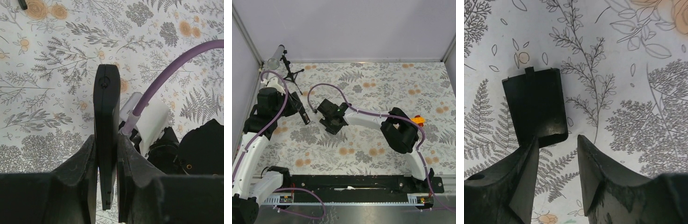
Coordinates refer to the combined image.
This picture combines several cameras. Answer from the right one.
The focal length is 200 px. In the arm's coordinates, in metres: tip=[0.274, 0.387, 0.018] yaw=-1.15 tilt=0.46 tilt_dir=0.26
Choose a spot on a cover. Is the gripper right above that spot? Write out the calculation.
Cover: pixel (535, 105)
Spot straight below the gripper: (557, 137)
Offset right in the picture ≈ -0.015 m
Offset up in the picture ≈ 0.026 m
Picture right, in the arm's axes = (cos(yaw), sin(yaw)) = (cos(-1.15), sin(-1.15)) = (0.408, -0.913)
Picture up, in the arm's axes = (-sin(yaw), cos(yaw)) = (0.913, 0.408)
Move = offset right × picture right + offset up × picture up = -0.015 × (0.408, -0.913) + 0.026 × (0.913, 0.408) = (0.018, 0.024) m
Goal = tip + move = (0.274, 0.387) + (0.018, 0.024) = (0.292, 0.411) m
Length of the move = √(0.018² + 0.024²) = 0.030 m
Lined up (within 0.02 m)? 0.030 ≥ 0.02, so no
